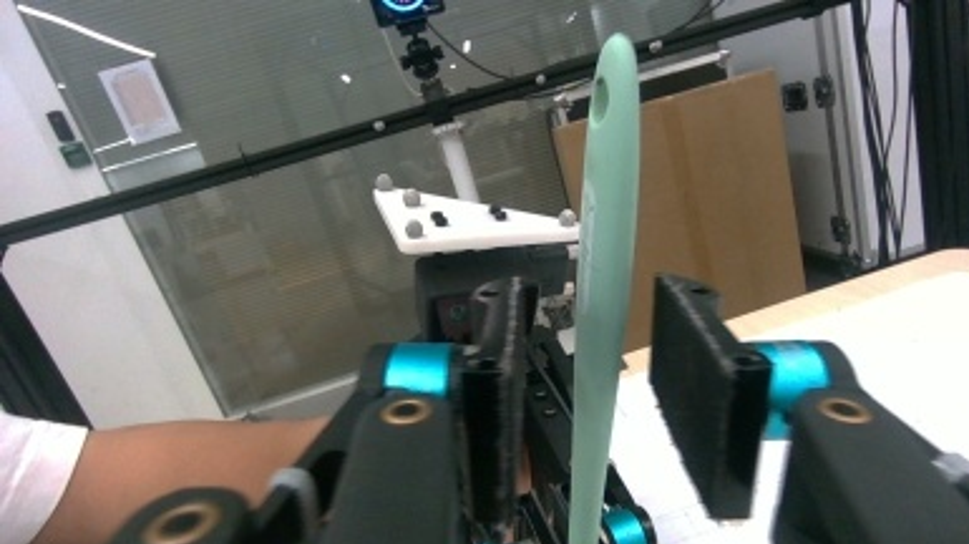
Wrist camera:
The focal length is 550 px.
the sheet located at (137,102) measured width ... 20.2 centimetres.
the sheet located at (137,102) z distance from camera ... 220.5 centimetres.
